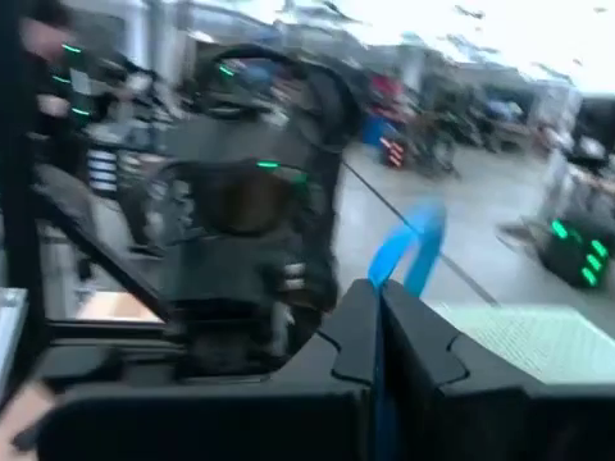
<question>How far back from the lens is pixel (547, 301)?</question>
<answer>Close to 2847 millimeters.</answer>
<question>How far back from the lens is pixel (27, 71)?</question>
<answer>Close to 462 millimeters.</answer>
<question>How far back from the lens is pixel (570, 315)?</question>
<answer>Close to 537 millimeters.</answer>
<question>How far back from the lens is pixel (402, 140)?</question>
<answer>Close to 4644 millimeters.</answer>
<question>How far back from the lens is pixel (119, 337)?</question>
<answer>Close to 617 millimeters.</answer>
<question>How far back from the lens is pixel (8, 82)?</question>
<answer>Close to 459 millimeters.</answer>
